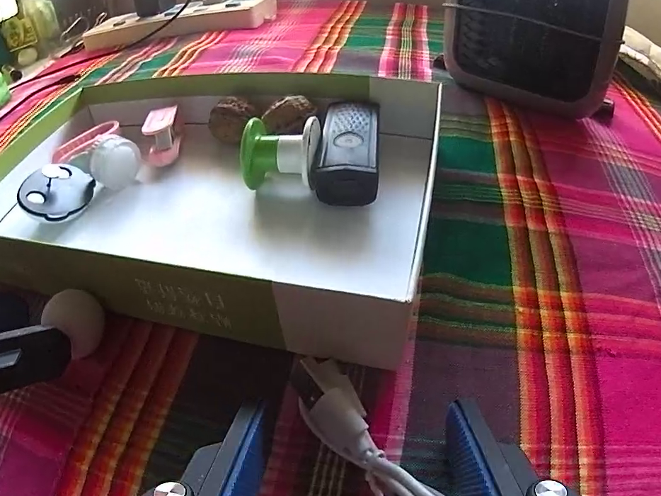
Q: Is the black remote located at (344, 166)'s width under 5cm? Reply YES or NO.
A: YES
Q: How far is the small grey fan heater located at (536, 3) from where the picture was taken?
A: 19.7cm
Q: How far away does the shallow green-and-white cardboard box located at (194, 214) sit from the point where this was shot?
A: 18.5cm
